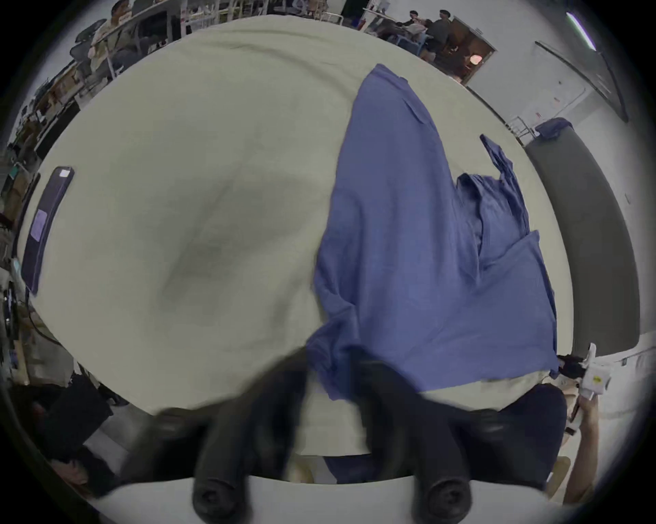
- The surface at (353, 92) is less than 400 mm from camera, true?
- yes
